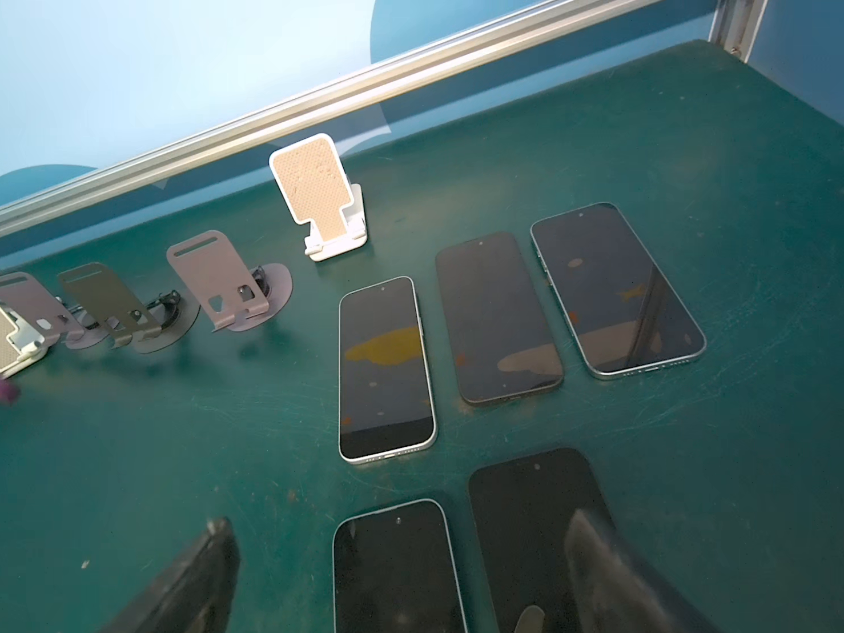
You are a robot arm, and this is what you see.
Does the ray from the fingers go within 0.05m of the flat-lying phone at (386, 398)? no
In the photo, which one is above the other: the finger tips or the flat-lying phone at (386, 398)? the flat-lying phone at (386, 398)
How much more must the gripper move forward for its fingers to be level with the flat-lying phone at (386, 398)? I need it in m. 0.169
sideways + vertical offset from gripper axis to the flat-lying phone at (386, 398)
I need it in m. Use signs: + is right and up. -0.003, -0.093
